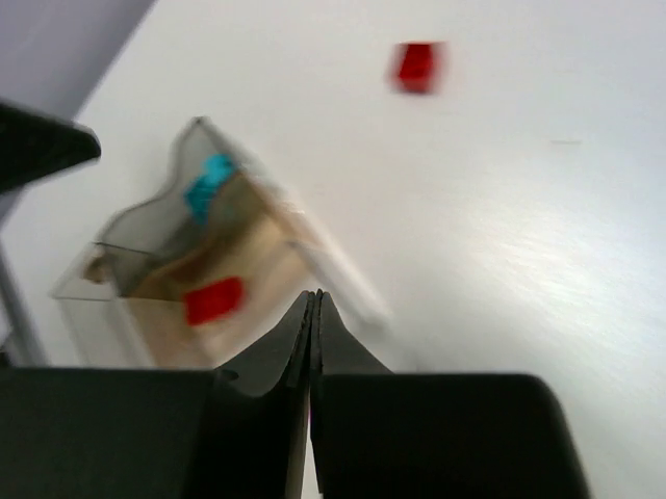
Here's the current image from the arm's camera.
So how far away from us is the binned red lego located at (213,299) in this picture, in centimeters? around 36.9 cm
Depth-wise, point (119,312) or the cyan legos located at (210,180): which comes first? the cyan legos located at (210,180)
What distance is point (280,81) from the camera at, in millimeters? around 407 mm
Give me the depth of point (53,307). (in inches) around 19.9 in
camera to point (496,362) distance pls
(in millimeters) around 284 mm
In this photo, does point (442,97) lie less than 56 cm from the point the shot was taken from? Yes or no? yes
